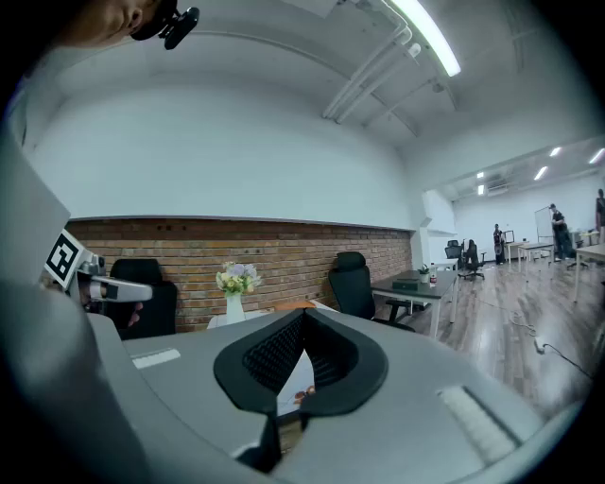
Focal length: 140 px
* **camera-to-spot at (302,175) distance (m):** 1.16
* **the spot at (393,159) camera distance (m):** 2.10
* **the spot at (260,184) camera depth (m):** 0.98
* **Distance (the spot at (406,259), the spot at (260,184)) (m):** 2.42
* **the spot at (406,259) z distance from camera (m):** 2.06
